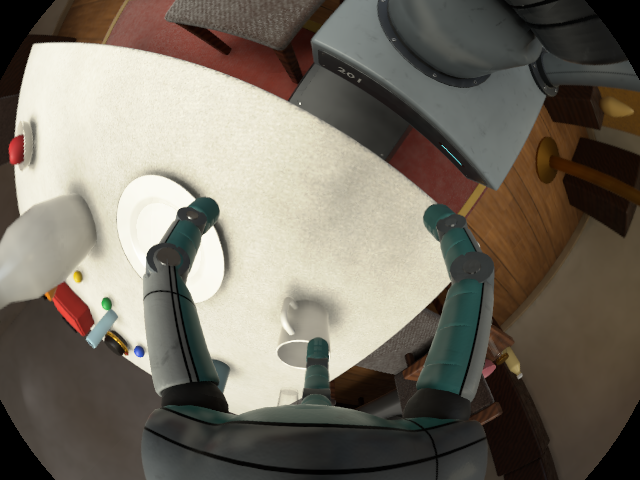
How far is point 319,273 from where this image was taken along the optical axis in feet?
1.135

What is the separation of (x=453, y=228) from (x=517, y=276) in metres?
2.107

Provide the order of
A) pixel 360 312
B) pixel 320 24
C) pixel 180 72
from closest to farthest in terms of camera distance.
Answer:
pixel 180 72 < pixel 360 312 < pixel 320 24

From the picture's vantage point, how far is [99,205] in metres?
0.289

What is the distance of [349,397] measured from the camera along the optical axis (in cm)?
217.1

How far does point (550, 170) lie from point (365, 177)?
1754 millimetres

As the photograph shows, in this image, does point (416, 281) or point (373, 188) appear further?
point (416, 281)

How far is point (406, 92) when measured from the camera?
0.584 feet

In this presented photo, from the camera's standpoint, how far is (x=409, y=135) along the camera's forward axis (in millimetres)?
899

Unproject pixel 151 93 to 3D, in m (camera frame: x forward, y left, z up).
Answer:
(0.207, 0.264, 0.229)

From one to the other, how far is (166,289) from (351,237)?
279 mm

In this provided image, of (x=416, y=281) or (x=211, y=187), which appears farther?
(x=416, y=281)

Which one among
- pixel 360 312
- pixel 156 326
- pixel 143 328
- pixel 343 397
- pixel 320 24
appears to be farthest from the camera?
pixel 343 397

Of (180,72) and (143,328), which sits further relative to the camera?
(143,328)

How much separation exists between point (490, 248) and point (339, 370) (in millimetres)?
1380

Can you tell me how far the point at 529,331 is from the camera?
1.293 metres

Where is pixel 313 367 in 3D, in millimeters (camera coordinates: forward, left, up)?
(137, 5, -92)

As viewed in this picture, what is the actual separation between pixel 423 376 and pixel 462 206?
1.304 metres

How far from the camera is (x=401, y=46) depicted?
0.151 meters

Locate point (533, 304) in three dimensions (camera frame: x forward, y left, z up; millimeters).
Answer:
(1385, -2236, -675)

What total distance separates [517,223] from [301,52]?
1.733 metres

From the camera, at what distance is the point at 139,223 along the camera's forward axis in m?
0.303

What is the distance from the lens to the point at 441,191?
1.019m
